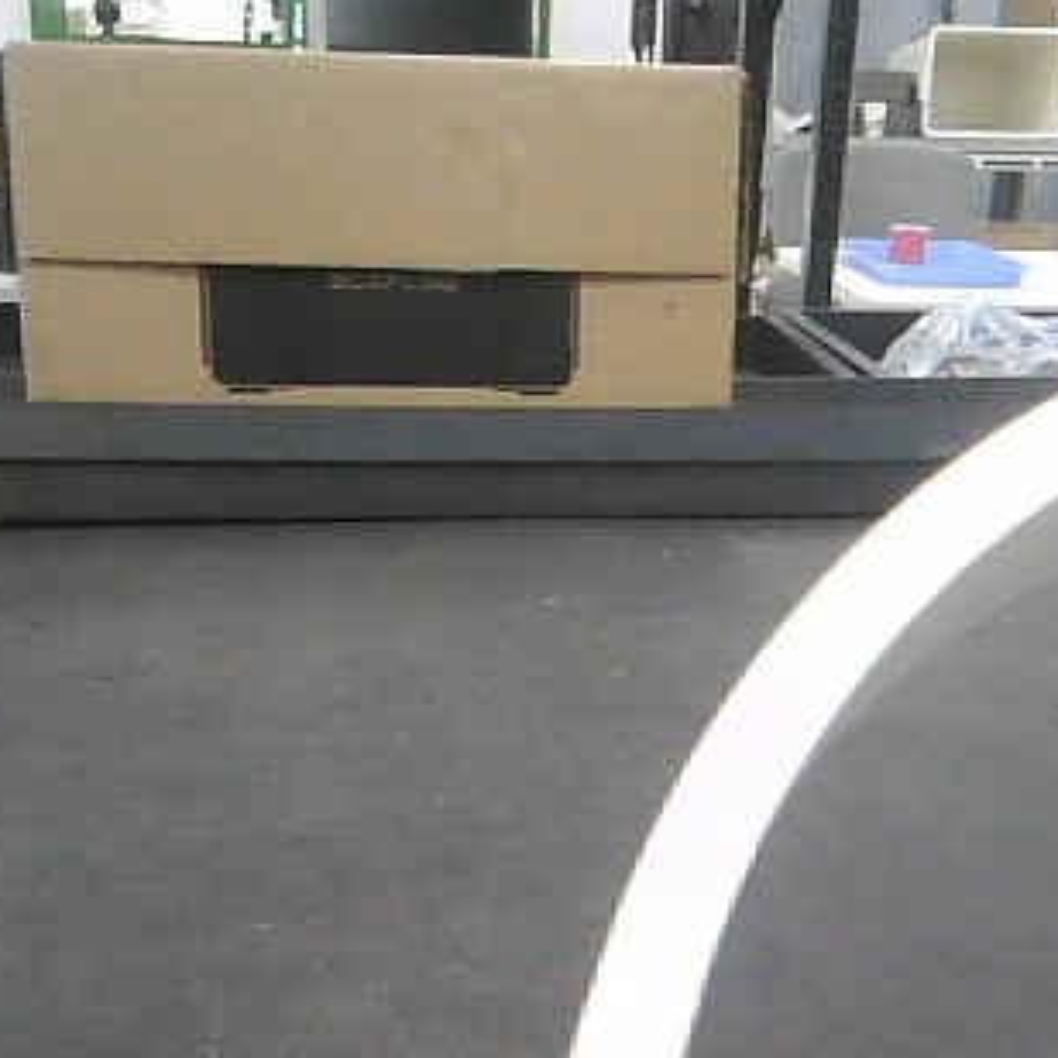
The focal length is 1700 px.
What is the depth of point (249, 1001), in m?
0.581
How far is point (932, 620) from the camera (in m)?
0.128
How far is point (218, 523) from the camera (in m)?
1.096
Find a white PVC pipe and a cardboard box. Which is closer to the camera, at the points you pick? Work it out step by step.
White PVC pipe: at (884, 616), depth ≈ 12.3 cm
Cardboard box: at (369, 221), depth ≈ 105.7 cm
Depths: 12.3 < 105.7
Closer: white PVC pipe
